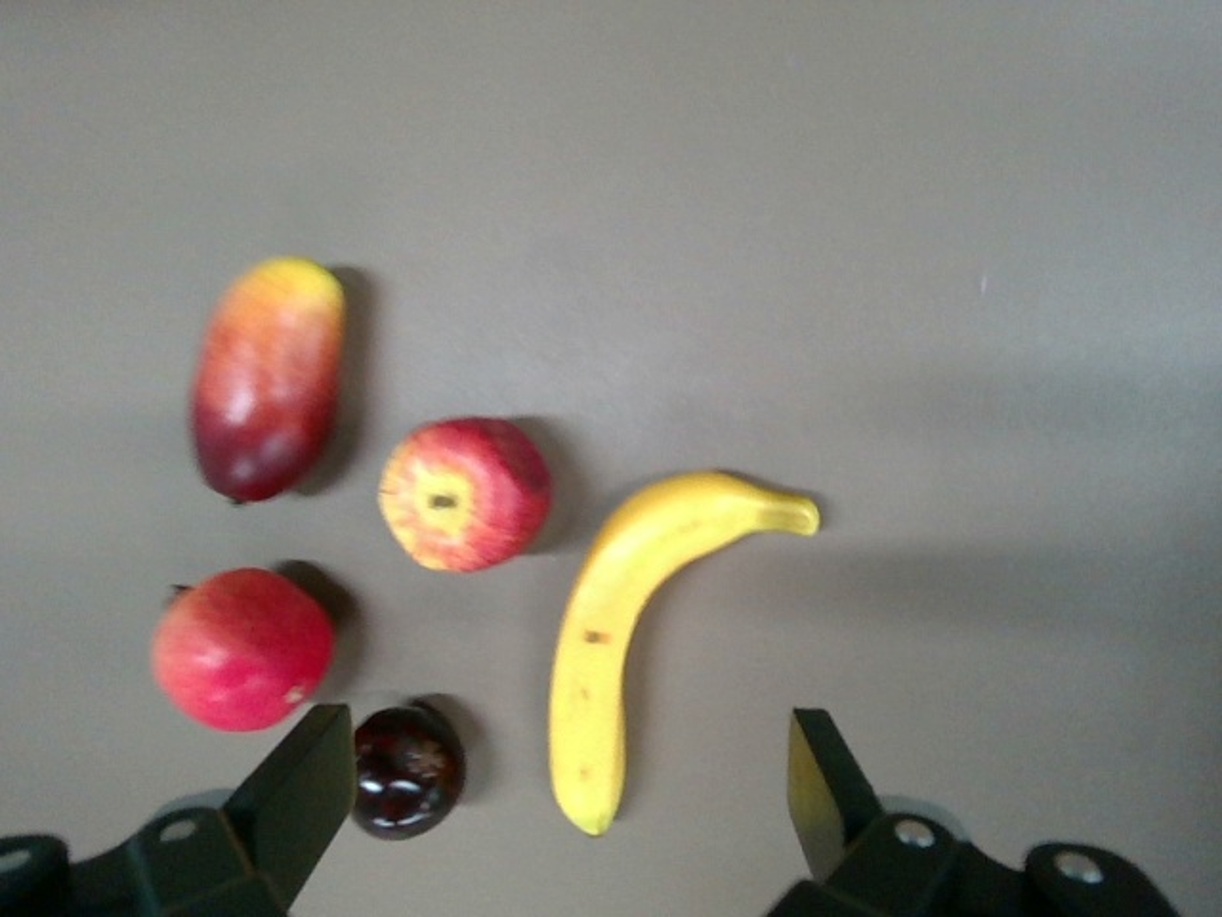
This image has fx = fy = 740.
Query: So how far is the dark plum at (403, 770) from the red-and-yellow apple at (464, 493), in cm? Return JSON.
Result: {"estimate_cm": 14.0}
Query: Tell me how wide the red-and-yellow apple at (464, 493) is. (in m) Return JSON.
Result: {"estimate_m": 0.073}
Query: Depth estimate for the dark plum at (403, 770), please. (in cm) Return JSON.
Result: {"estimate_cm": 34.3}
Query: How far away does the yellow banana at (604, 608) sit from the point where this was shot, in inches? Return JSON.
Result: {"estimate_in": 12.8}
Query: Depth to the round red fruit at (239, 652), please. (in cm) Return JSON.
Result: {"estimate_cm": 33.8}
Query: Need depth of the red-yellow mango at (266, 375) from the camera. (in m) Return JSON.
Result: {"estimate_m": 0.334}
